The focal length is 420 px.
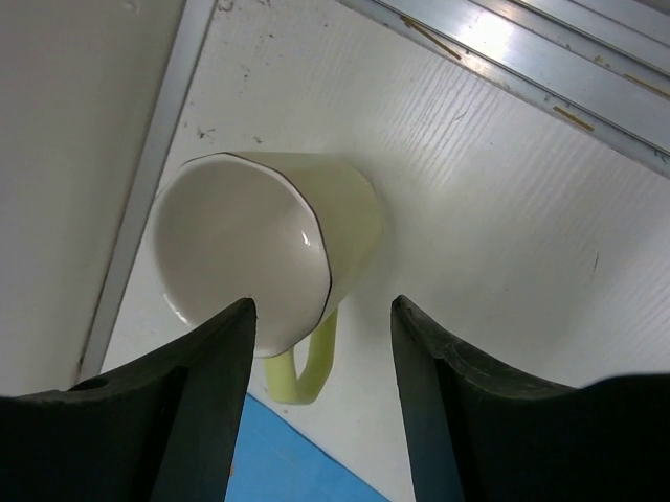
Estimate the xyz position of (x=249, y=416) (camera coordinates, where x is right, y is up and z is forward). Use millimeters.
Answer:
(-69, -129, 327)

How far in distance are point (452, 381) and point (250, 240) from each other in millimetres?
147

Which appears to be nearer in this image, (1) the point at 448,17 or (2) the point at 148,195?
(1) the point at 448,17

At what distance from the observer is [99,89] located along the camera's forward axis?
26.7 centimetres

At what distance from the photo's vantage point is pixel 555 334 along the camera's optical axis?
0.232 metres

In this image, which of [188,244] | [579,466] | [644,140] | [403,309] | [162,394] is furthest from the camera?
[644,140]

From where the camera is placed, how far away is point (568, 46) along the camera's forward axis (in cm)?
20.6

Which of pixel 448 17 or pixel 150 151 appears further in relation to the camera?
pixel 150 151

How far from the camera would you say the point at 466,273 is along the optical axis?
242 millimetres

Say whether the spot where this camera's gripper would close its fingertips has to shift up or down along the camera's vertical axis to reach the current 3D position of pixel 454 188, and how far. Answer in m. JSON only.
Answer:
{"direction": "up", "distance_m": 0.056}

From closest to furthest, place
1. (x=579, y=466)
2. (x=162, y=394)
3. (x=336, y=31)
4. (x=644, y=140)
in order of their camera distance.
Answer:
(x=579, y=466) < (x=162, y=394) < (x=644, y=140) < (x=336, y=31)

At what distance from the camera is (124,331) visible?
0.360 metres

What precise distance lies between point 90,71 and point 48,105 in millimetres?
33

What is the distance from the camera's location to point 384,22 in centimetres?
23.2

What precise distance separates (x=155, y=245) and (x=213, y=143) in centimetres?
13.5

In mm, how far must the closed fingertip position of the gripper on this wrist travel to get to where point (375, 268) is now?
116

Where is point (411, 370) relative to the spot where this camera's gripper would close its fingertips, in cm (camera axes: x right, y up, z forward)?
(2.6, -1.3, -3.6)

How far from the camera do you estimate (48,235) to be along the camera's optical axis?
299 mm

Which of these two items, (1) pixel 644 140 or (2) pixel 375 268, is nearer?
(1) pixel 644 140

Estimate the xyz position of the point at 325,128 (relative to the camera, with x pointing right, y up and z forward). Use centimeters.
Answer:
(-0.7, 7.7, 25.4)

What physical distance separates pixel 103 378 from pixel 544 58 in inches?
9.16

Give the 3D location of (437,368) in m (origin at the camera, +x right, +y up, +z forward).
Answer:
(0.021, -0.024, 0.085)

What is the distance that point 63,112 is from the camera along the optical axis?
10.07 inches

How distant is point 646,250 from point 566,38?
114 mm

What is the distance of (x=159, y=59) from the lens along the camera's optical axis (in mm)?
289

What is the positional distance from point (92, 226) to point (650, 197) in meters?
0.374

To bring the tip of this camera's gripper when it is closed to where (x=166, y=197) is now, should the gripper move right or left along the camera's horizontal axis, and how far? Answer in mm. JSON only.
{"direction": "left", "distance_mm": 63}
